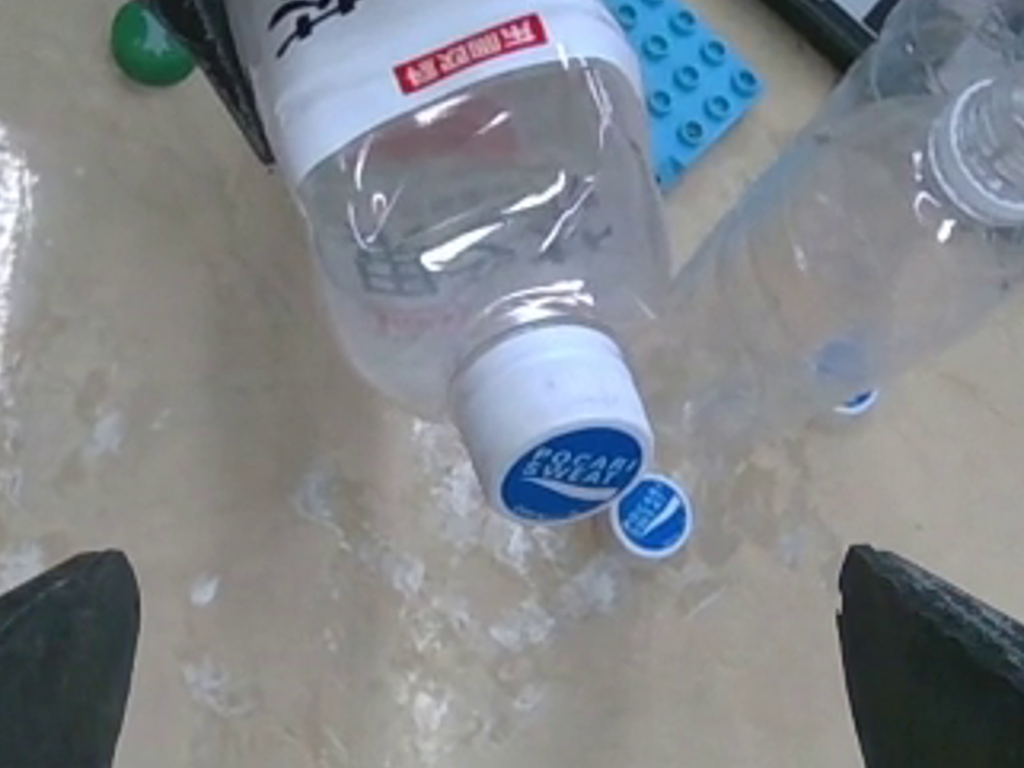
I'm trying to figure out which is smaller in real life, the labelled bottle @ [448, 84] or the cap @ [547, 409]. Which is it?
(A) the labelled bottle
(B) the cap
(B)
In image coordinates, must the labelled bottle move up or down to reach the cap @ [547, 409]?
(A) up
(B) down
(B)
